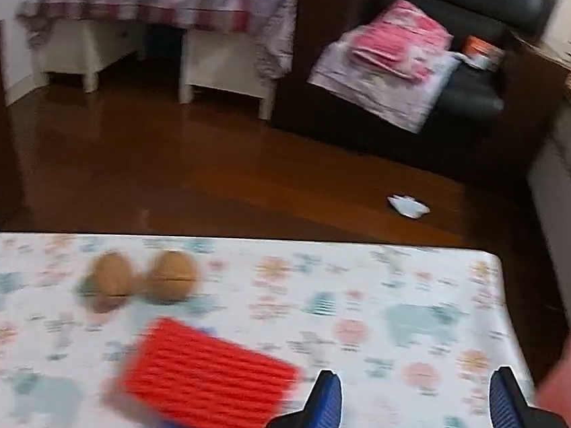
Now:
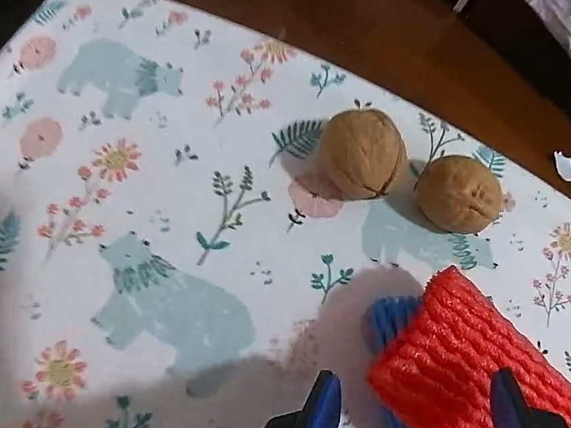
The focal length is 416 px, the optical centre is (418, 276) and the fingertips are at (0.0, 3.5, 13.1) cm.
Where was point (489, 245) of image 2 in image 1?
[211, 297]
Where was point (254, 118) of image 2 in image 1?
[62, 284]
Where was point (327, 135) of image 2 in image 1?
[91, 278]
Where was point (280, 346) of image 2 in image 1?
[98, 396]
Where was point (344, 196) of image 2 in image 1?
[116, 306]
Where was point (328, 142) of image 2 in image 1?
[97, 281]
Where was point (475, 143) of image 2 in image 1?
[189, 239]
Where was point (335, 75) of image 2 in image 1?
[99, 240]
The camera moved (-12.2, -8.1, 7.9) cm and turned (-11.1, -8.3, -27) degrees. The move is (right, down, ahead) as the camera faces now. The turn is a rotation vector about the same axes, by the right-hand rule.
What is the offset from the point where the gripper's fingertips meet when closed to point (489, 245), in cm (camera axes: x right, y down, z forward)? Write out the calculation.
In image 1: (211, 297)
Lens distortion: too large to triangulate
Estimated depth ≈ 20.1 cm
Right of the camera = (x − centre x) × depth ÷ focal length = (489 − 418) × 20.1 ÷ 416 = 3.4 cm
Down from the camera = (y − centre y) × depth ÷ focal length = (245 − 276) × 20.1 ÷ 416 = -1.5 cm
Offset = (right, down, depth) − fingertips = (3.4, -1.5, 20.1) − (0.0, 3.5, 13.1) = (3.4, -5.0, 7.0) cm
Between the fingers? no
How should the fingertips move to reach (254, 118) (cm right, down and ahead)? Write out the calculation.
In image 1: (62, 284)
Lens distortion: too large to triangulate
Estimated depth ≈ 16.5 cm
Right of the camera ≈ -7.3 cm
Down from the camera ≈ -7.0 cm
Offset = (right, down, depth) − fingertips = (-7.3, -7.0, 16.5) − (0.0, 3.5, 13.1) = (-7.3, -10.5, 3.4) cm
Between the fingers? no
